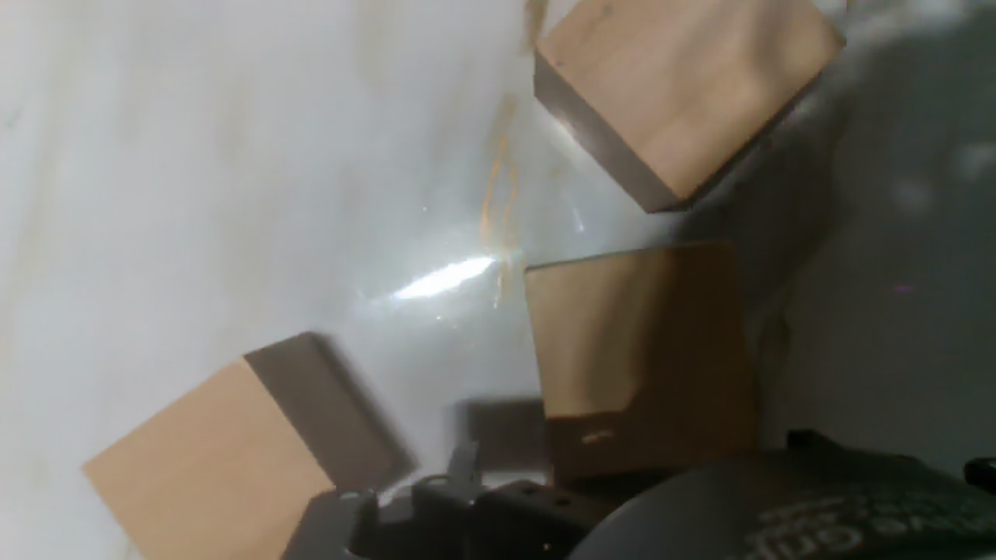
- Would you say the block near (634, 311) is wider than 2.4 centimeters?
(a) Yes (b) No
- (a)
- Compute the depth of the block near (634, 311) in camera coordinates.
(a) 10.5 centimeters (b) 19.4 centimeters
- (b)
